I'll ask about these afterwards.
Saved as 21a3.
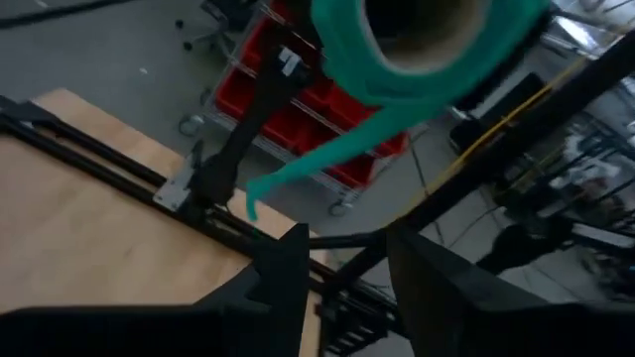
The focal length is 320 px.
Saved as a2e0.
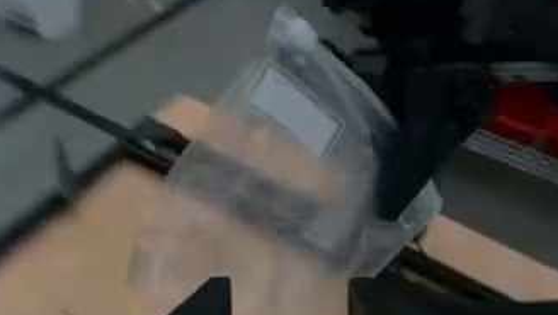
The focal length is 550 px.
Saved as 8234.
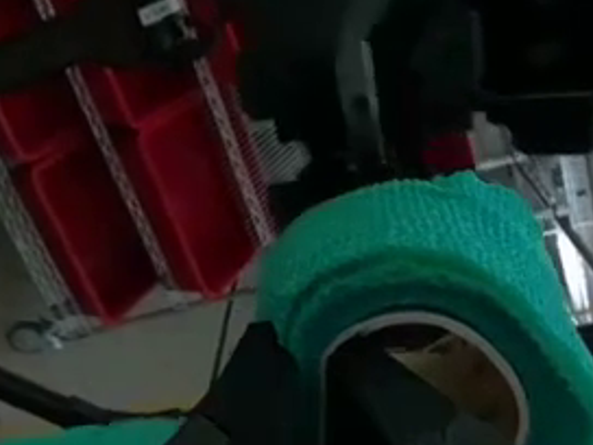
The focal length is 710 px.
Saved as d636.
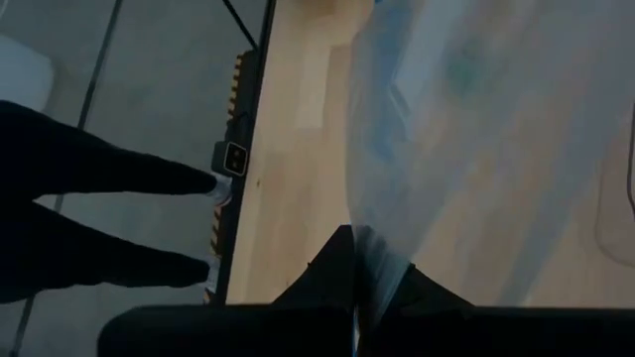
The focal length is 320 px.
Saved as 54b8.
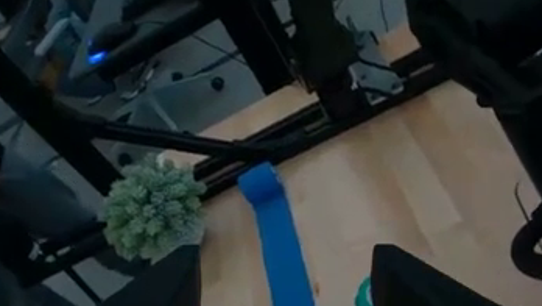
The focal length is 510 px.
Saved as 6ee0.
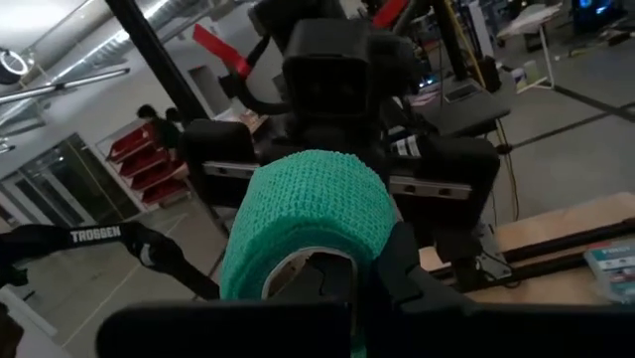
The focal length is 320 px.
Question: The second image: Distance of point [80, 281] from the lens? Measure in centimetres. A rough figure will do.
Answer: Roughly 61 cm

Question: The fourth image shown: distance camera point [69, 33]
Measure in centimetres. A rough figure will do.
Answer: Roughly 242 cm

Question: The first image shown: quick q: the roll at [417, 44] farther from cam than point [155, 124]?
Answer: No

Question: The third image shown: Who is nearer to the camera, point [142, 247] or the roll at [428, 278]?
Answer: The roll at [428, 278]

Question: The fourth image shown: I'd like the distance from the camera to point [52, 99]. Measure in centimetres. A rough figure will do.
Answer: Roughly 225 cm

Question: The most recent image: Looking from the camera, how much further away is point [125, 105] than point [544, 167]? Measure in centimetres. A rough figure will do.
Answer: Roughly 261 cm

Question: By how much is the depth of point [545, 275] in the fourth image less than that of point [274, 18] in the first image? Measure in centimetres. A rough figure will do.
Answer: 140 cm

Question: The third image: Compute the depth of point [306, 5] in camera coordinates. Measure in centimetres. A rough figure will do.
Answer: Roughly 17 cm

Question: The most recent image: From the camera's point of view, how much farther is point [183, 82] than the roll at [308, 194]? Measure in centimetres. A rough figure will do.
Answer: Roughly 51 cm

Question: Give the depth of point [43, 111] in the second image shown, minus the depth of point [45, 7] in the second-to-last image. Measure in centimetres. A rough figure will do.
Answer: -115 cm

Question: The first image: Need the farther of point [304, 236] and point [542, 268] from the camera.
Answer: Point [542, 268]

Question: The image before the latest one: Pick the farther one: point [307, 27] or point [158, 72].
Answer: Point [158, 72]

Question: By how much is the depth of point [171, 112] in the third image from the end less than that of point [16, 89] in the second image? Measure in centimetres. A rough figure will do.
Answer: 31 cm

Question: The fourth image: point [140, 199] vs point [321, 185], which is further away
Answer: Point [140, 199]

